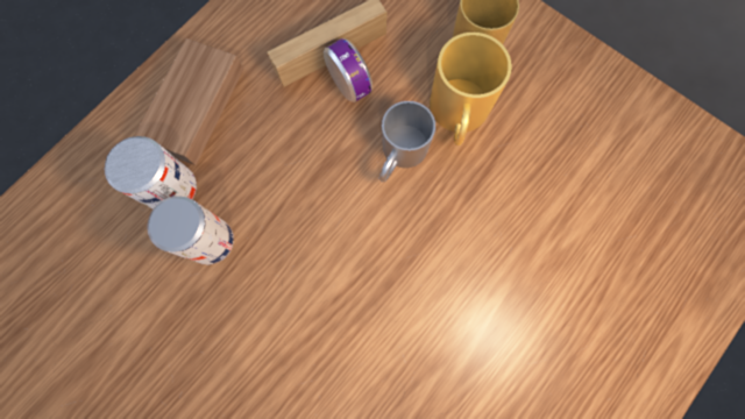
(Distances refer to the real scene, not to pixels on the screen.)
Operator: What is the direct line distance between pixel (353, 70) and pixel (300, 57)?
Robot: 0.090 m.
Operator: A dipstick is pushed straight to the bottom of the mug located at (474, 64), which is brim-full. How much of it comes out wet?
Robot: 0.109 m.
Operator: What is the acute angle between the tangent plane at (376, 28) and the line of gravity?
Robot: 0 degrees.
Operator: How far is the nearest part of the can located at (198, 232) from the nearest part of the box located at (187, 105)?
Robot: 0.084 m.
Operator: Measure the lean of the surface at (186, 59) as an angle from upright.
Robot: 90 degrees.
